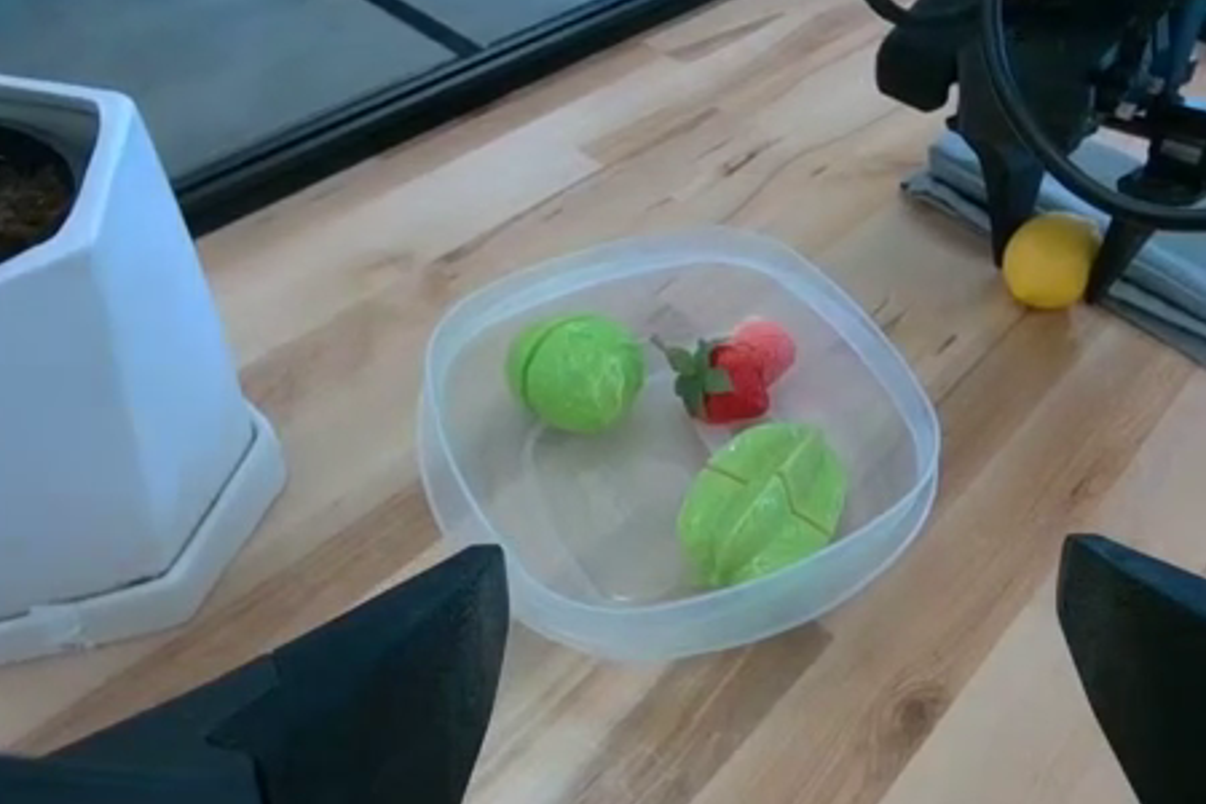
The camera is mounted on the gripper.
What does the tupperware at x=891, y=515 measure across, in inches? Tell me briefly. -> In reality, the tupperware at x=891, y=515 is 7.1 inches wide.
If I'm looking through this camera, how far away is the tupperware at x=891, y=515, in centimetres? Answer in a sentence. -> The tupperware at x=891, y=515 lies at roughly 28.2 centimetres from the camera.
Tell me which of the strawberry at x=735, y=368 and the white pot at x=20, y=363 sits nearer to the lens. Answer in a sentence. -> Of the two, the strawberry at x=735, y=368 and the white pot at x=20, y=363, the one nearest the camera is the white pot.
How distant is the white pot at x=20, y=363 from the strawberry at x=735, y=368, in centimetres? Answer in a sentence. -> A string stretched from the strawberry at x=735, y=368 to the white pot at x=20, y=363 would measure 23.0 centimetres.
